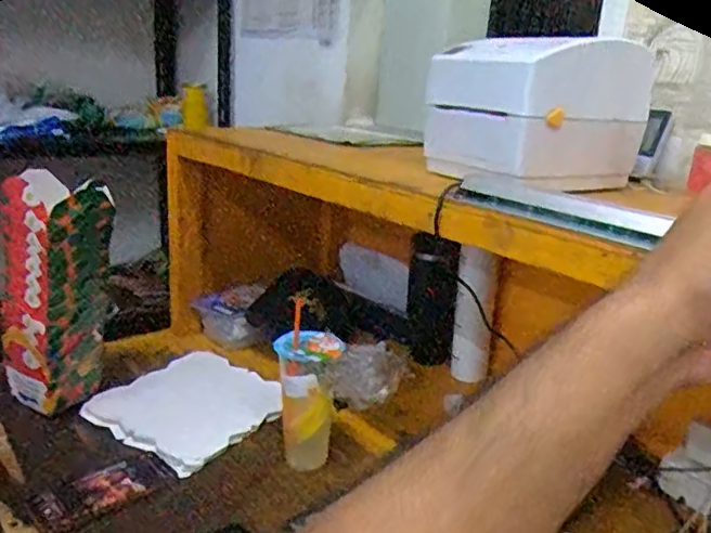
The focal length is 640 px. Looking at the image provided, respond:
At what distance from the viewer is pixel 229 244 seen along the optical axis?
4.204ft

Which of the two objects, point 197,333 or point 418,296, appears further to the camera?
point 197,333

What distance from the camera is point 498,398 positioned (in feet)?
0.97

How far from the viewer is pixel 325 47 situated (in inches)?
56.17

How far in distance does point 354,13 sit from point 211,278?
0.67 meters

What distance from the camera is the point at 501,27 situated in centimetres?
229.6

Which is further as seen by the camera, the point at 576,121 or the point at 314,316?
the point at 314,316

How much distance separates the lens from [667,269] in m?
0.29

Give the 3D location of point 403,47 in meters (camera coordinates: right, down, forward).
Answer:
(0.117, -0.530, 1.534)

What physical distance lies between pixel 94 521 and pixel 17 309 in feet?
1.20

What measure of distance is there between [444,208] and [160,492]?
492 mm

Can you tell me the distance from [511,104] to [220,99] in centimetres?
127.6

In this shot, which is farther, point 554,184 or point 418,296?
point 418,296

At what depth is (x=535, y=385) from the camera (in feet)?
0.95

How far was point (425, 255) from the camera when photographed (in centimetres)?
106.8

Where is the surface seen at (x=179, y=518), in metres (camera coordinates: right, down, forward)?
(-0.209, 0.299, 0.753)

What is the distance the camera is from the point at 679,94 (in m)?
0.85

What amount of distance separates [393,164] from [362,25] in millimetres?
498

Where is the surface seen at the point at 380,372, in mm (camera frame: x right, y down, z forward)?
(43, 176, 1060)

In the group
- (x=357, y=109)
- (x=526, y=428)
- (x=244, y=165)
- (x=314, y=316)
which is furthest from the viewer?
(x=357, y=109)

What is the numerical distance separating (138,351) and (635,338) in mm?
1063

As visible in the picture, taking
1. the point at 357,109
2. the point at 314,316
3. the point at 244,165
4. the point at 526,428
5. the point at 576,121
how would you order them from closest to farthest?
the point at 526,428 → the point at 576,121 → the point at 244,165 → the point at 314,316 → the point at 357,109

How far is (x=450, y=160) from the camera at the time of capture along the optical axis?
2.479 ft
